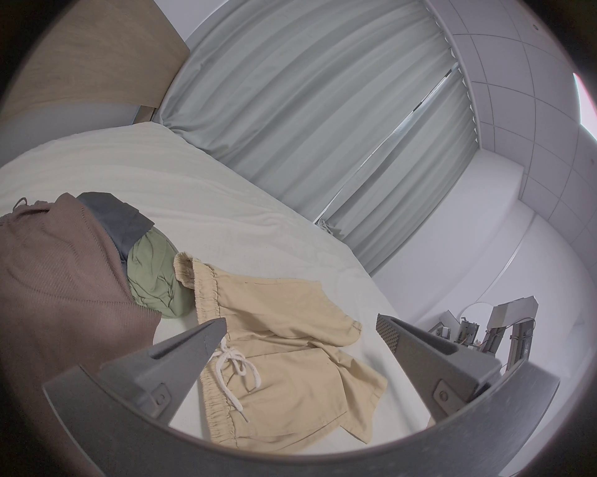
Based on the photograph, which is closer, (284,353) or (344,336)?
(284,353)

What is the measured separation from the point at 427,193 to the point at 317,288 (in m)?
1.913

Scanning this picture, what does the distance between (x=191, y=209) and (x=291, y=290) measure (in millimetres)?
351

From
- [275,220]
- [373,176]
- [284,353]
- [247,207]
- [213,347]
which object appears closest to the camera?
[213,347]

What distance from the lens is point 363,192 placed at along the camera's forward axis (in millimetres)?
1360

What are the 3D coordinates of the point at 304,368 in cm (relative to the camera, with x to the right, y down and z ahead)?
(1.2, 24.2, 25.2)

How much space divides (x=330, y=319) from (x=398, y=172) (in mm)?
1472

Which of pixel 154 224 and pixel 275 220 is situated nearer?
pixel 154 224

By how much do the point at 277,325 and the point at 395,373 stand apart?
0.539 m

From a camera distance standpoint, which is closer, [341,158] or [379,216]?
[341,158]

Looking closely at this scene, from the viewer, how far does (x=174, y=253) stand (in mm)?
227

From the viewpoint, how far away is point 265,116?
0.858 metres

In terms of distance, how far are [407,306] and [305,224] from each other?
184.6 centimetres

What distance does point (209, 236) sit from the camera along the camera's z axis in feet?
1.191

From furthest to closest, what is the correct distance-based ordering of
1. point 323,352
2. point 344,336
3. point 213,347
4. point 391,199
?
1. point 391,199
2. point 344,336
3. point 323,352
4. point 213,347

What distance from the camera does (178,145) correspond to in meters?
0.623

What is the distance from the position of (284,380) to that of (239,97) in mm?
1239

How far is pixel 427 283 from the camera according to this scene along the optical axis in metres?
1.722

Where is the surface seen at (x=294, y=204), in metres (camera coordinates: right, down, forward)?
(-0.034, -0.283, 1.294)

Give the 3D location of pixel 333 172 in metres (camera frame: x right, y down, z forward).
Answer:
(0.275, -0.525, 1.198)

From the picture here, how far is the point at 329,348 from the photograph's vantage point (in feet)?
1.006

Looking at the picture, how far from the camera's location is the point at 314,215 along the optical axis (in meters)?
1.401

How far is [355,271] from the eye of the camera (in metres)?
1.114
